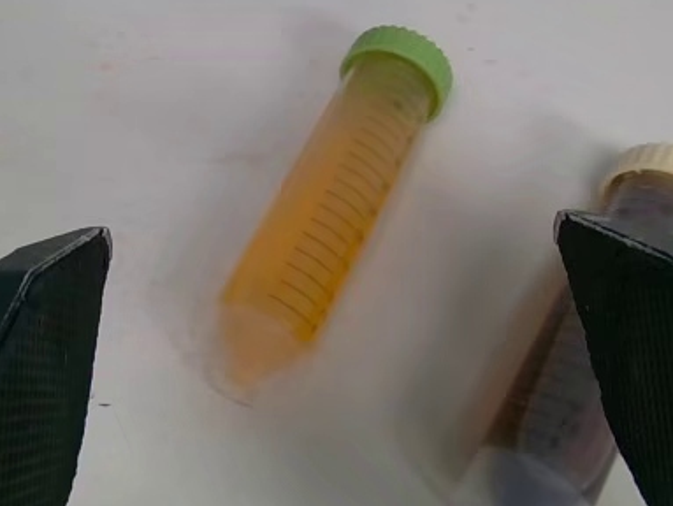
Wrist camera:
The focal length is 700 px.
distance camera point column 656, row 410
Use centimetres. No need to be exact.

About 8 centimetres.

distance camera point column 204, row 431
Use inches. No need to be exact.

About 7 inches.

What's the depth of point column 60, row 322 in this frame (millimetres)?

About 78 millimetres.

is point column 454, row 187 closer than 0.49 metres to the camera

Yes.

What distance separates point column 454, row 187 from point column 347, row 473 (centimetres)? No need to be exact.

About 10 centimetres.

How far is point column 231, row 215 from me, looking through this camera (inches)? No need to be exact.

About 8 inches.

